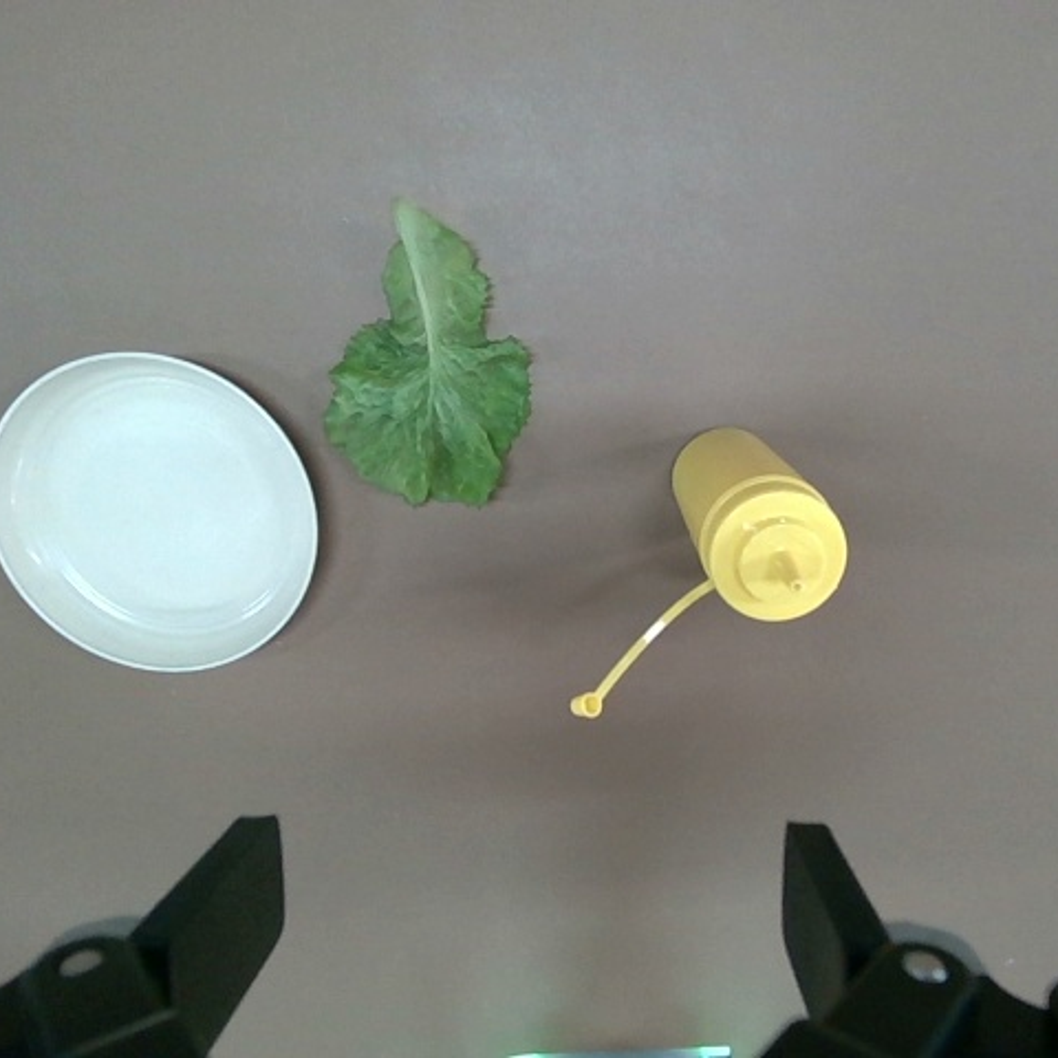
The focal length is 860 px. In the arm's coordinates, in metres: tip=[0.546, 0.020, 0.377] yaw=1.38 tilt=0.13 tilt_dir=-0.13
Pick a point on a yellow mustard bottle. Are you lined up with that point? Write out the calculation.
Yellow mustard bottle: at (761, 530)
Spot straight below the gripper: (569, 478)
Gap right in the image: about 0.085 m
Gap up in the image: about 0.007 m, after correcting for the viewing angle (in raw pixels, the point is below the landing spot)
Image right, in the arm's axes = (cos(yaw), sin(yaw)) = (cos(1.38), sin(1.38)) = (0.190, 0.982)
Image up, in the arm's axes = (-sin(yaw), cos(yaw)) = (-0.982, 0.190)
Move = gap right * image right + gap up * image up = 0.085 * (0.190, 0.982) + 0.007 * (-0.982, 0.190) = (0.009, 0.085) m
Target = tip + move = (0.546, 0.020) + (0.009, 0.085) = (0.555, 0.105) m
Distance to move = sqrt(0.009^2 + 0.085^2) = 0.085 m
Lined up (within 0.02 m)? 0.085 >= 0.02, so no
